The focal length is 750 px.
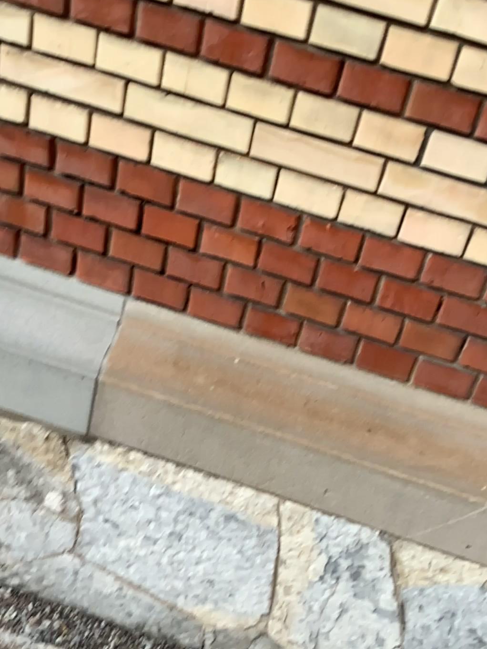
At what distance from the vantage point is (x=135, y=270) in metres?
1.59

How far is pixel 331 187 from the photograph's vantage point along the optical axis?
1.42 metres

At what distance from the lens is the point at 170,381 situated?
5.23ft

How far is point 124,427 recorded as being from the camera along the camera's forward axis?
5.36 ft

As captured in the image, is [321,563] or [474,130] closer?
[474,130]

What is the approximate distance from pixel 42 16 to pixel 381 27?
62 centimetres

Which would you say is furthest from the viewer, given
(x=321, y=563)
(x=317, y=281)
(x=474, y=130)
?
(x=321, y=563)

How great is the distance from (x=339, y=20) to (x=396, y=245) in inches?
16.1

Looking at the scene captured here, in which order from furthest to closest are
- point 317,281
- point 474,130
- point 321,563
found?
point 321,563, point 317,281, point 474,130

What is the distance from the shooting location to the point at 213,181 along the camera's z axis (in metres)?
1.47

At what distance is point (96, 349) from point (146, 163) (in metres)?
0.41

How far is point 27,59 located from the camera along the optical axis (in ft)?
4.82

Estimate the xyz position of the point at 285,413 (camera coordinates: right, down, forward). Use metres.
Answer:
(0.09, 0.19, 1.57)

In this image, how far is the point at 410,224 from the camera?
4.64ft

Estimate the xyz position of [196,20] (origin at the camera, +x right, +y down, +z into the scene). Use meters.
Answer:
(-0.08, -0.53, 1.36)

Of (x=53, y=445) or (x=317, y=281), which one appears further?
(x=53, y=445)

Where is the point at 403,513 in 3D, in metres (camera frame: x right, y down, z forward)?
(0.34, 0.40, 1.56)

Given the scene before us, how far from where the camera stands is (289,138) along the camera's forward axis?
1.41 m

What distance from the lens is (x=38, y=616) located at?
1.85 metres

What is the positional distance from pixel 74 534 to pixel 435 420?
0.90 metres

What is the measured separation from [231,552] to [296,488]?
0.26m

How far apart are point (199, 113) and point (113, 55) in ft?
0.61
